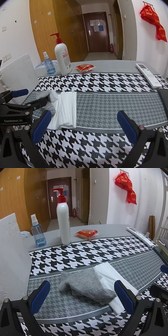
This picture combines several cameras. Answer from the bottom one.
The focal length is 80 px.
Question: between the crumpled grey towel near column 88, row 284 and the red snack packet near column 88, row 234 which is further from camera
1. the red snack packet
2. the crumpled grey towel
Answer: 1. the red snack packet

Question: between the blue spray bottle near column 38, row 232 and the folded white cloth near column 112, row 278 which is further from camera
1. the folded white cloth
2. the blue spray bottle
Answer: 2. the blue spray bottle

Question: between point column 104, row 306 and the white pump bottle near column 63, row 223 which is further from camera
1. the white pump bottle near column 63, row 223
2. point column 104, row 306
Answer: 1. the white pump bottle near column 63, row 223

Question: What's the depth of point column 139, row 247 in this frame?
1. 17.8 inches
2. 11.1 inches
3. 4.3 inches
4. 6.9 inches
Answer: 2. 11.1 inches

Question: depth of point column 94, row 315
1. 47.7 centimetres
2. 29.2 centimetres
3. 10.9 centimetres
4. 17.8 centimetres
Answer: 3. 10.9 centimetres

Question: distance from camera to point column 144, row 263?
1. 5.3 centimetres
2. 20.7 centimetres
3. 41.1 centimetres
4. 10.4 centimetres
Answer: 2. 20.7 centimetres

